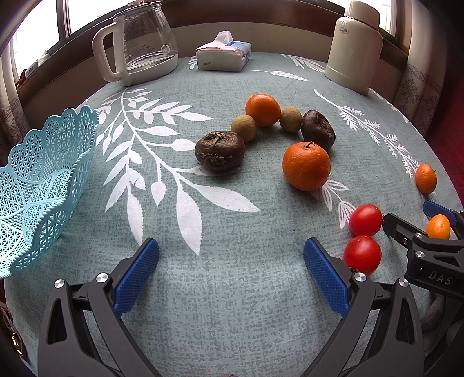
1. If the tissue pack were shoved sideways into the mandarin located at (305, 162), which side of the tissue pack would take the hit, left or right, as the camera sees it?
right
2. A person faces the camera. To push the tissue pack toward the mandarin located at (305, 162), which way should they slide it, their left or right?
left
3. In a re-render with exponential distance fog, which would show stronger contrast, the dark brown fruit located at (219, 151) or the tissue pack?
the dark brown fruit
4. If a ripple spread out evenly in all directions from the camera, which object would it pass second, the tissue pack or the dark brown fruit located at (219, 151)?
the tissue pack
